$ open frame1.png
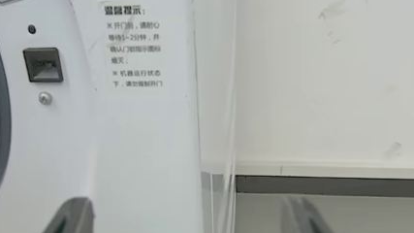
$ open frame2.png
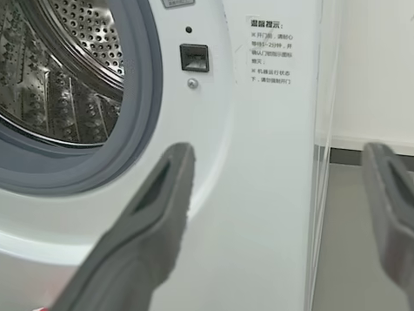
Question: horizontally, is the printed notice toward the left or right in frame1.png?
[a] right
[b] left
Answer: [b]

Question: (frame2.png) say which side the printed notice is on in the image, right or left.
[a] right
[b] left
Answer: [a]

